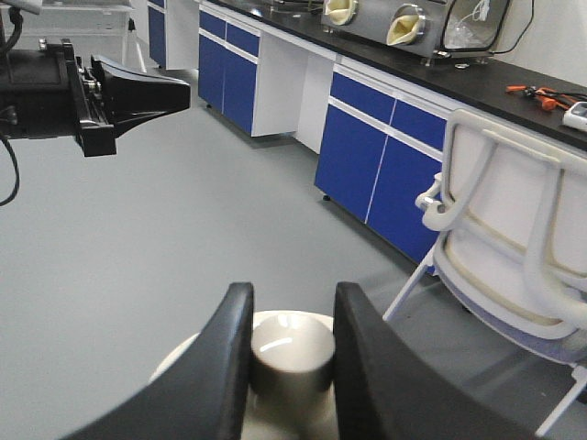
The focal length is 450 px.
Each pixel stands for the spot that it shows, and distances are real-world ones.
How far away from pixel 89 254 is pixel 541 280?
1515mm

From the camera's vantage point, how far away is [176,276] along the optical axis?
5.447ft

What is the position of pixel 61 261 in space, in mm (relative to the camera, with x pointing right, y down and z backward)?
(-867, 212, -1653)

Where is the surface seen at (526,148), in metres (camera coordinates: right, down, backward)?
(0.424, -0.104, -0.837)

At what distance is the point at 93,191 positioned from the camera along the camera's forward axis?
2108 mm

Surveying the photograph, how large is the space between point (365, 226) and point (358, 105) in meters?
0.58

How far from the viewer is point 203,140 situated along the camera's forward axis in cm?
278.3

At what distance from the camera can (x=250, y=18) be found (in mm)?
2466

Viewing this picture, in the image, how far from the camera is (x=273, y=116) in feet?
8.97

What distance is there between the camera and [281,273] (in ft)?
5.76

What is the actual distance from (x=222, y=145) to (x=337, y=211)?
928mm

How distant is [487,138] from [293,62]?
6.130ft

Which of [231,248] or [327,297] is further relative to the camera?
[231,248]

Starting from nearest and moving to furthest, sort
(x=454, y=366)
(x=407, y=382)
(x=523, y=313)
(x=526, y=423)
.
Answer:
(x=407, y=382) → (x=523, y=313) → (x=526, y=423) → (x=454, y=366)

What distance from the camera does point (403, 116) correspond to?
67.02 inches

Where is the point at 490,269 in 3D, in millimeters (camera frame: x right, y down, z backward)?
(456, 153, -1064)

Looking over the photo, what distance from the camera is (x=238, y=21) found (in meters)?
2.58

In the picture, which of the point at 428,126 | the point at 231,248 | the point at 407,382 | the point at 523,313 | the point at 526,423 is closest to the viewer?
the point at 407,382

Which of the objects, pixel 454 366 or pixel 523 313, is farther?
pixel 454 366

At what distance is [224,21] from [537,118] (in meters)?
1.99

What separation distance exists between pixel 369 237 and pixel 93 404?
1.29m

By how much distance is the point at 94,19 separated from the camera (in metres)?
3.25

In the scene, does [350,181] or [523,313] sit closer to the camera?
[523,313]
